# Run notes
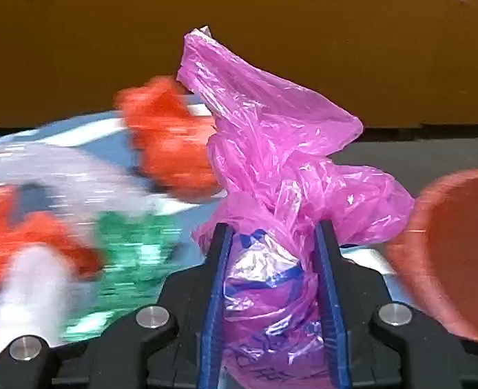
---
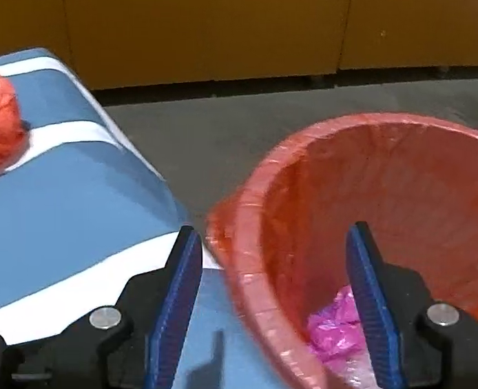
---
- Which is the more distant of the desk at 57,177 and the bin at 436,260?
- The bin.
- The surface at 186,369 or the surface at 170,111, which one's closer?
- The surface at 186,369.
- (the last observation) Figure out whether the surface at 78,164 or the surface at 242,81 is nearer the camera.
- The surface at 78,164.
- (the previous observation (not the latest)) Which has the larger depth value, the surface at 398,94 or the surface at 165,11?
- The surface at 398,94.
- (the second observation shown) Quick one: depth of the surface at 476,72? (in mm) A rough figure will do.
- 1371 millimeters.
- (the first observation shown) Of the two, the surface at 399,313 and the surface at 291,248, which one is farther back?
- The surface at 291,248.
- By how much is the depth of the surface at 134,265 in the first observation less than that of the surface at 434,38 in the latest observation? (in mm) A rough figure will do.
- 885 millimeters.
